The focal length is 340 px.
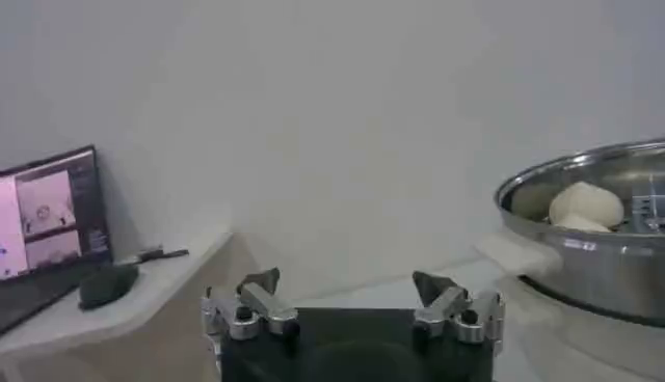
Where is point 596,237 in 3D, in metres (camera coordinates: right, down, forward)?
(0.207, 0.036, 0.264)

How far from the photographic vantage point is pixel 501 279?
388mm

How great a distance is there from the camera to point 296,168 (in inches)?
27.72

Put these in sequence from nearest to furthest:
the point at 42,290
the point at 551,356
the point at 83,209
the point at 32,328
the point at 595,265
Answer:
the point at 595,265
the point at 551,356
the point at 32,328
the point at 42,290
the point at 83,209

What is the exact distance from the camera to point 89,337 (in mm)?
405

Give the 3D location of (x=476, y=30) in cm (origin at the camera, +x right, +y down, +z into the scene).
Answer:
(26.2, -28.9, 61.1)

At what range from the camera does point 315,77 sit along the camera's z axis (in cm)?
66.2

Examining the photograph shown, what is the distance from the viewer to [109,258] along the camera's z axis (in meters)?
0.694

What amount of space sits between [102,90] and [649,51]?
1.034m

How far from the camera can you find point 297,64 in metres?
0.661

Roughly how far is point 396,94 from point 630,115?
1.375 feet

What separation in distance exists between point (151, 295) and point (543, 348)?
485mm

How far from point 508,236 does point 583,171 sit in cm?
18.7

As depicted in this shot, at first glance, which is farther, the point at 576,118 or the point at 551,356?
the point at 576,118

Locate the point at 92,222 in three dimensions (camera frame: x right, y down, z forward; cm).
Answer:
(-49.7, 6.5, 71.2)

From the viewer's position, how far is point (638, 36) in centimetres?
58.3

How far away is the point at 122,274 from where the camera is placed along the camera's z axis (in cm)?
51.4

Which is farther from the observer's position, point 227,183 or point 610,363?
point 227,183

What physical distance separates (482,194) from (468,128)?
13.5 cm

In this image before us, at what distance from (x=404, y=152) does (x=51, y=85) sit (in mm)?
755

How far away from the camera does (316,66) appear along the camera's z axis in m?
0.657

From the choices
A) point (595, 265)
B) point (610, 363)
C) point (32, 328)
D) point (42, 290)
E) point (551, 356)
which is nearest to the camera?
point (595, 265)

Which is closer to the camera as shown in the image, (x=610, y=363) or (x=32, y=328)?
(x=610, y=363)
